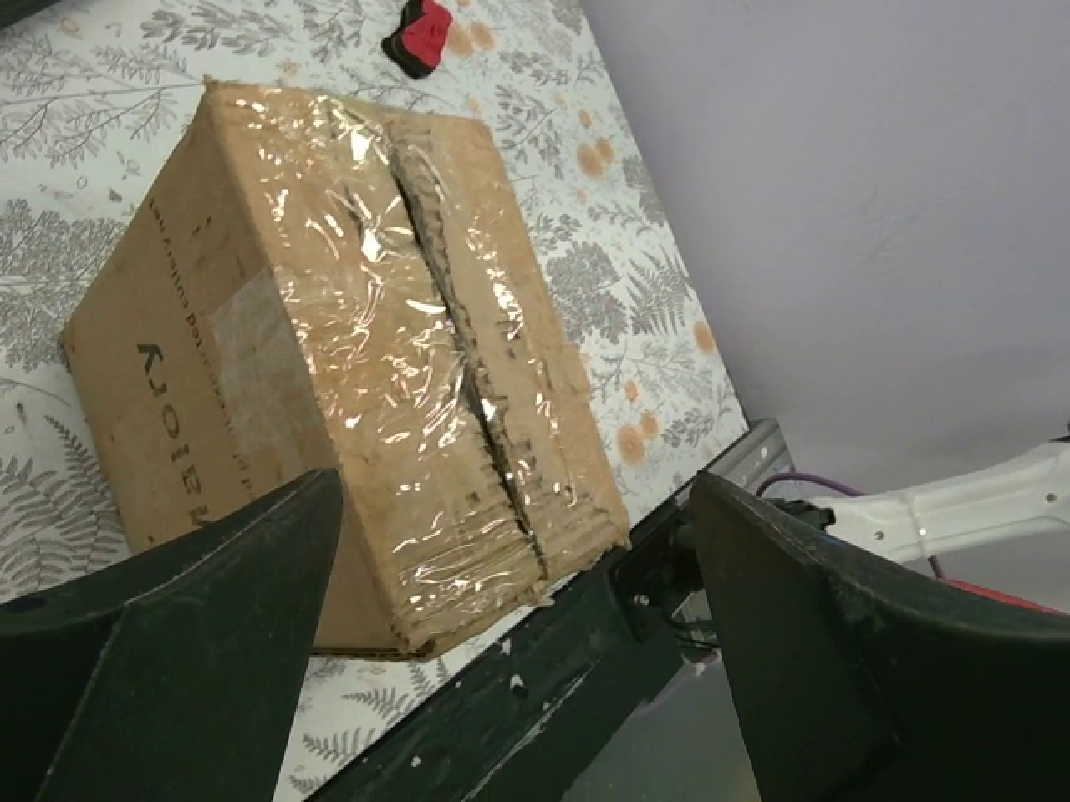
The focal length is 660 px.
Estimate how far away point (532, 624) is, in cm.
48.4
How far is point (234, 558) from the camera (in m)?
0.095
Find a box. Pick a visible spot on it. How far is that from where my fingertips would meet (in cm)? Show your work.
Where the fingertips would meet: pixel (515, 486), depth ≈ 14.9 cm
Box: pixel (321, 296), depth ≈ 17.7 cm
Forward = object depth - fingertip depth = 17.7 - 14.9 = 2.8 cm
Right of the fingertips ≈ -5.3 cm
Down from the fingertips ≈ -4.8 cm
Total distance = √(forward² + right² + down²) = √(2.8² + (-5.3)² + (-4.8)²) = 7.7 cm
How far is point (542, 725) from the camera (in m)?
0.466
